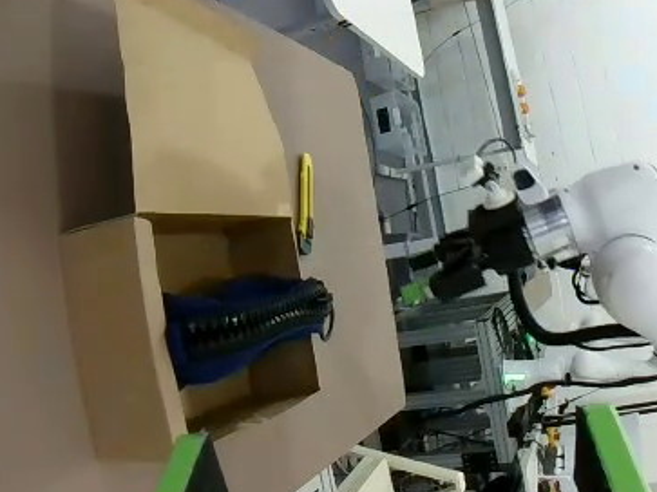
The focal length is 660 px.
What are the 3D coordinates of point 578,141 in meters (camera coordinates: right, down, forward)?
(1.590, -0.672, 3.939)

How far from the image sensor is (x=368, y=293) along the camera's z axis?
3.412ft

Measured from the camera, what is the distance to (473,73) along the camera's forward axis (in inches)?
158.44

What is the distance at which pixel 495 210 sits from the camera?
2.502ft

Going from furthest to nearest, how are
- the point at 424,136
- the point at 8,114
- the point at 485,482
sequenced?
the point at 424,136, the point at 485,482, the point at 8,114

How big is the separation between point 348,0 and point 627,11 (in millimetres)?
3340

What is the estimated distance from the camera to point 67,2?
1.713 ft

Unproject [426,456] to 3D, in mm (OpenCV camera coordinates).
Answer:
(408, 903, 2678)

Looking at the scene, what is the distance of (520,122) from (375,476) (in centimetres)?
245.5

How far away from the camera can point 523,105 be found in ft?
11.217

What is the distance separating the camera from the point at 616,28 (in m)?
3.781

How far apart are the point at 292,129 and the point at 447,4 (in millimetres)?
3488

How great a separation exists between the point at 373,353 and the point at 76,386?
0.607 metres

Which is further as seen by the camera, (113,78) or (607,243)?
(607,243)

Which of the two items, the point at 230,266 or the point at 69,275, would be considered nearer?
the point at 69,275

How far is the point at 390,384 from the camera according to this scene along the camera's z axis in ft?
3.488

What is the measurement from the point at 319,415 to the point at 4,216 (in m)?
0.511

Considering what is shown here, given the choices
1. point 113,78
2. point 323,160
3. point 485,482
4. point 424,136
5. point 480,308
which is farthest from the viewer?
point 424,136

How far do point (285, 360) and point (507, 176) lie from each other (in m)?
0.355

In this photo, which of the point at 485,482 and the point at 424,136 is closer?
the point at 485,482

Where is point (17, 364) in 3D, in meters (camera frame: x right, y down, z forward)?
(-0.225, 0.084, 0.431)

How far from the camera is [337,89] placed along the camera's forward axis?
1046 millimetres

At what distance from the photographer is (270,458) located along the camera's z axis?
712 millimetres
